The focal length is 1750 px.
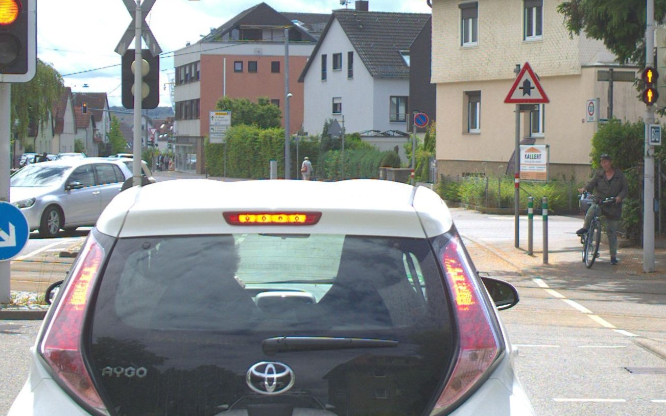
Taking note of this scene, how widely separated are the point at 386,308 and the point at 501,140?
50589 millimetres

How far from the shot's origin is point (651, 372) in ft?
45.2

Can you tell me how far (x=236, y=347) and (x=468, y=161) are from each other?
173 ft

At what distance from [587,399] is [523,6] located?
4252cm

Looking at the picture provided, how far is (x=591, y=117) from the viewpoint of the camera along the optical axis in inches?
1996

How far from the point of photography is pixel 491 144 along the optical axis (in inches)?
2208

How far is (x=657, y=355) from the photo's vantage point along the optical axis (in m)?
15.4

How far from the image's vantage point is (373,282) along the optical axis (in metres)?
5.20

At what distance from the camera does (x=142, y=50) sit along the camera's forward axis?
29.8 m

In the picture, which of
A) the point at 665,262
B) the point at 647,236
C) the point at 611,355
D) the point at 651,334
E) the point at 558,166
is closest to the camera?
the point at 611,355

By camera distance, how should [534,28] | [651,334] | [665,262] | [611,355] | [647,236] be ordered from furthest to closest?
[534,28], [647,236], [665,262], [651,334], [611,355]

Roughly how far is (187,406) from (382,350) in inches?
22.8

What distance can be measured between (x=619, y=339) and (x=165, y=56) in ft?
48.6

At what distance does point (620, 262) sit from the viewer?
26604mm

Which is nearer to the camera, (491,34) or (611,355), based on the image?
(611,355)

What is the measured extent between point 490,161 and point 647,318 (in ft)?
121

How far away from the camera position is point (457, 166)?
58.2m

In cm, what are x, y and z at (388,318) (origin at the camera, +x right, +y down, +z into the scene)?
(16, 32, 507)

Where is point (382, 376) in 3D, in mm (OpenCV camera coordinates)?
(142, 478, 4992)

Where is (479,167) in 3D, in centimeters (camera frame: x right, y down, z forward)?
(478, -131, 5691)

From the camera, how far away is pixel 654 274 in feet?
81.8

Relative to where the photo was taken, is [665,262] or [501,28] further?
[501,28]

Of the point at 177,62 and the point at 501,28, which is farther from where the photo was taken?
the point at 501,28
